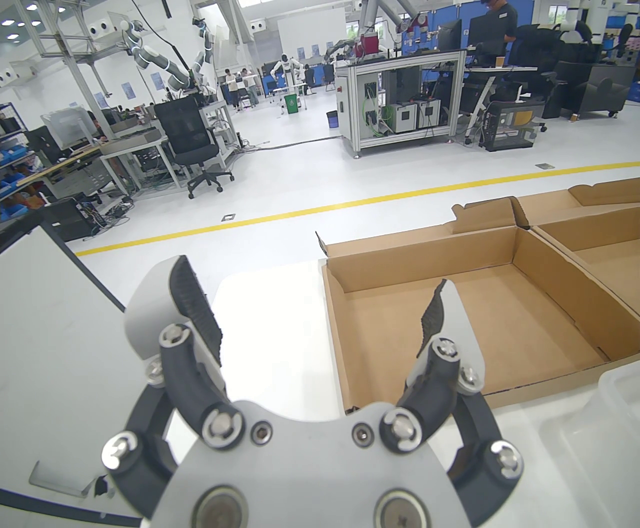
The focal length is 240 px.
The estimated depth of the point at [371, 199] from the camera is 2.10 m.
The estimated distance from the point at [371, 199] to the point at [301, 109] is 4.70 m.
From the camera's viewpoint, the closer of the point at [56, 148] and the point at [269, 38] is the point at [56, 148].
From where the picture was taken, the point at [427, 124] is about 2.74 m away.
Between the point at [301, 109] and the point at [543, 74], the lens is nearest to the point at [543, 74].
The camera's distance to the point at [542, 149] comes out to 2.31 m.
